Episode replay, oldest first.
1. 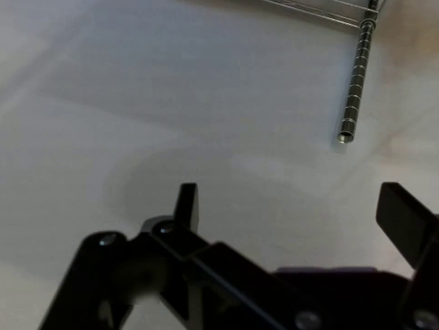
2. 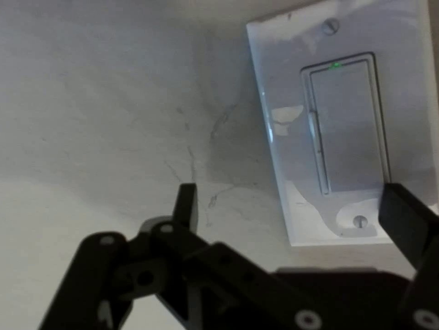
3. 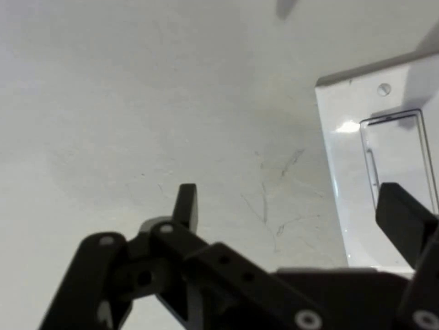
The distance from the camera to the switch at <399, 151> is 19.4cm.
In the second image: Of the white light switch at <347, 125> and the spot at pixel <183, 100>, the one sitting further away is the spot at pixel <183, 100>.
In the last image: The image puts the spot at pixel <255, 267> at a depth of 8.9cm.
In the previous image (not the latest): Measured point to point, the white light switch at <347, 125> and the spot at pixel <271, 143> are 4.0cm apart.
